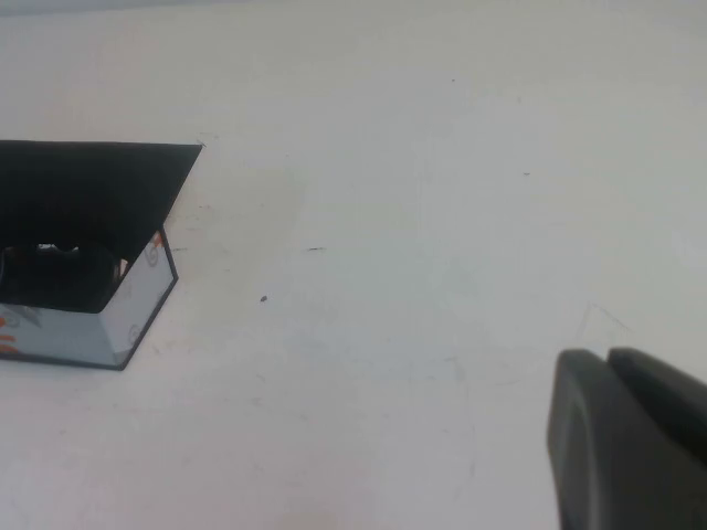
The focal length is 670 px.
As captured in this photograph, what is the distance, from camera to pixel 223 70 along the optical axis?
23.42 inches

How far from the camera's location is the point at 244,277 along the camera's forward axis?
37.0 cm

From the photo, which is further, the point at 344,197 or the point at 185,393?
the point at 344,197

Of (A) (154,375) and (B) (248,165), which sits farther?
(B) (248,165)

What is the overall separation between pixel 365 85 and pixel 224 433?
0.350 meters

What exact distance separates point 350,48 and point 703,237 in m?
0.366

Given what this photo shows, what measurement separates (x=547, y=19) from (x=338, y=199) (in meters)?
0.340

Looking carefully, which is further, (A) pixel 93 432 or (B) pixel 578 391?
(A) pixel 93 432

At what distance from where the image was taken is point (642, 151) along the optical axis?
1.426ft

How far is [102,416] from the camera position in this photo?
11.94 inches

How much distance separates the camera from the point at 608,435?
0.088 m

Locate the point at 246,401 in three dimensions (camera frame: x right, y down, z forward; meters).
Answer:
(-0.047, 0.055, 0.302)

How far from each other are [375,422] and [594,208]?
0.198m

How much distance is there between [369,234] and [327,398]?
12.3 cm

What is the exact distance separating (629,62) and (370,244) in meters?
0.305

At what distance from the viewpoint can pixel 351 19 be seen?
673 mm

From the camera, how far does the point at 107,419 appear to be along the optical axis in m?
0.302

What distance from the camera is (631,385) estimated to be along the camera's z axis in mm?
101

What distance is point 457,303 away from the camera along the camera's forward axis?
13.39 inches

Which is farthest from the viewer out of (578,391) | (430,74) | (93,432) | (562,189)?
(430,74)

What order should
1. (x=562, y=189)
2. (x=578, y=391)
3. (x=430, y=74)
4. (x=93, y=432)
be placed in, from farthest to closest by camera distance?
(x=430, y=74)
(x=562, y=189)
(x=93, y=432)
(x=578, y=391)

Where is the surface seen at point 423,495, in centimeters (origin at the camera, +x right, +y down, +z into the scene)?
(2.8, 8.3, 25.8)

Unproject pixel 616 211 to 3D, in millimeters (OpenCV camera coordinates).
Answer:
(153, -39, 388)
